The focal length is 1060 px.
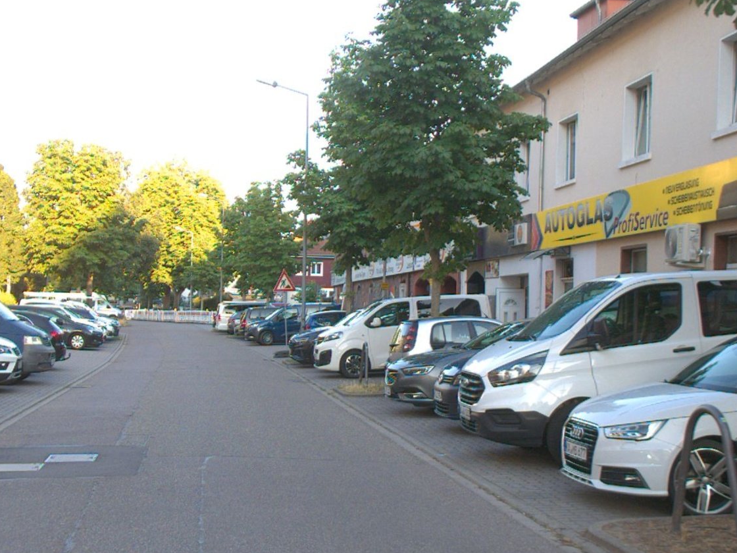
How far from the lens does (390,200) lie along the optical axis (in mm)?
21202

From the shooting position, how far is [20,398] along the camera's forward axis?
64.1 ft

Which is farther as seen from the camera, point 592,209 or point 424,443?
point 592,209

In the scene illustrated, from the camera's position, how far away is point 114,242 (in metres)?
52.3

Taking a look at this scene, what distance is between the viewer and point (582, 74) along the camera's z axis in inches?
1091

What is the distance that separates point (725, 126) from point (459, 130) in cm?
497

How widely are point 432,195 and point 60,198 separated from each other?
34.9 meters

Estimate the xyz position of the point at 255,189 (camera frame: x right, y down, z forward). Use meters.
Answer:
(-7.65, -5.65, 71.85)

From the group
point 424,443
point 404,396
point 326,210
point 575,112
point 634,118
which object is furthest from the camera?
point 326,210

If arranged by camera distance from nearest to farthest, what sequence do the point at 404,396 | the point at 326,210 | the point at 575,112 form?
1. the point at 404,396
2. the point at 575,112
3. the point at 326,210

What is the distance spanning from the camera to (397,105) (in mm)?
20970

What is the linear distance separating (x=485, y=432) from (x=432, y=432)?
11.6ft

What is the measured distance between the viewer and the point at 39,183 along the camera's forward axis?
51148mm

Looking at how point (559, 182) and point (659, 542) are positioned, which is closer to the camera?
point (659, 542)

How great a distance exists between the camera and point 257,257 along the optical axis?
58732mm

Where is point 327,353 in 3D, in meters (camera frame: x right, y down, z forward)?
(-1.04, 1.84, 26.47)

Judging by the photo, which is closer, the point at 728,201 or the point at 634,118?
the point at 728,201

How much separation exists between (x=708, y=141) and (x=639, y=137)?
161 inches

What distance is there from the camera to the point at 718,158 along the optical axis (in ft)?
67.0

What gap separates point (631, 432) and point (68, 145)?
47.6 m

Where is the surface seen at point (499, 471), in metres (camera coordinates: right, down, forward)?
(1.37, 1.97, 11.29)

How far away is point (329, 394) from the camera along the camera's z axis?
22478mm

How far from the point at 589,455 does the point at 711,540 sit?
175 cm
